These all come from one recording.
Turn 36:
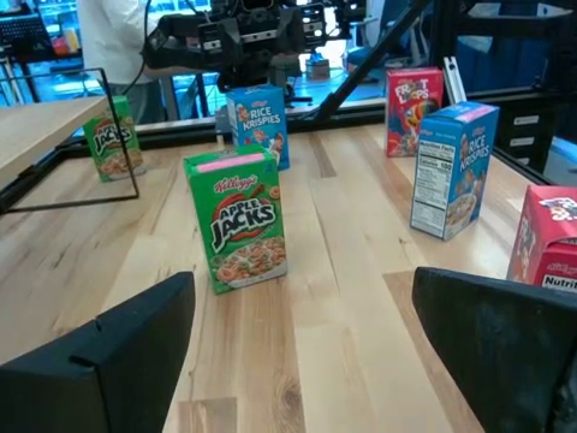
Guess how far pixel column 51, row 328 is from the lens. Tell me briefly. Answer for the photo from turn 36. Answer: Roughly 13.1 inches.
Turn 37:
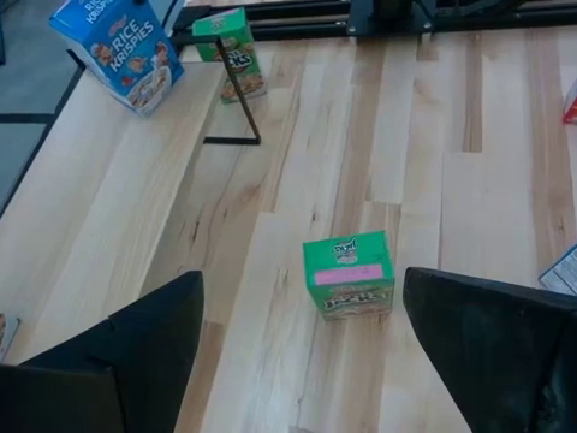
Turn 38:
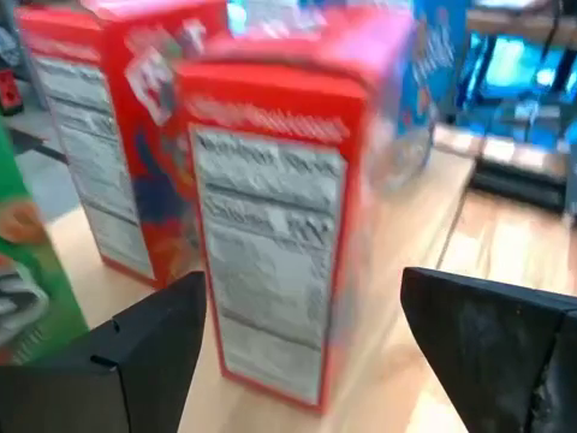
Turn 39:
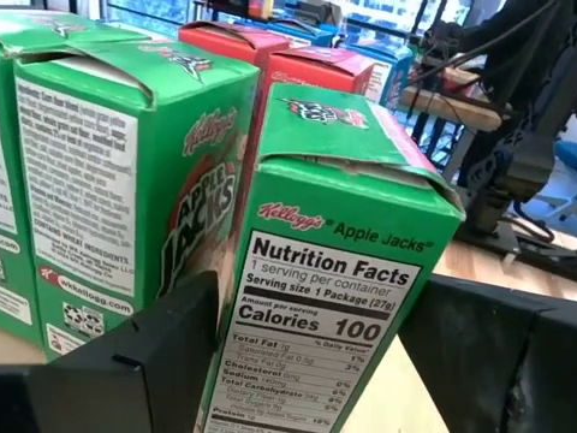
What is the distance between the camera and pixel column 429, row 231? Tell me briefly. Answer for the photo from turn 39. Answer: I'd estimate 2.9 inches.
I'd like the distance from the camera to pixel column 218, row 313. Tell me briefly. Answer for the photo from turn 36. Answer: I'd estimate 13.3 inches.
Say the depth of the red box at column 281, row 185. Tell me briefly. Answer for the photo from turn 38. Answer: It's 3.5 inches away.
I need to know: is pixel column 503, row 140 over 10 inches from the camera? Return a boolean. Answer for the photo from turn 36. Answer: true
